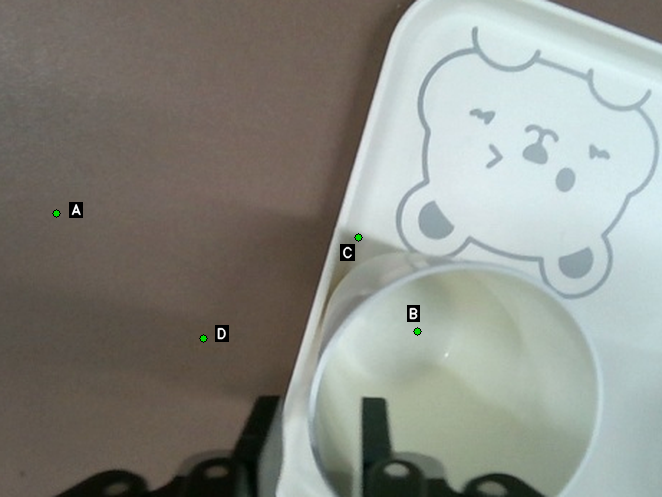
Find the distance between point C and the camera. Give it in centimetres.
21.4 centimeters

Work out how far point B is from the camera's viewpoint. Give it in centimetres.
21.8 centimeters

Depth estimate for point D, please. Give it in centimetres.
21.8 centimeters

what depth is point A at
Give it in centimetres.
20.7 centimeters

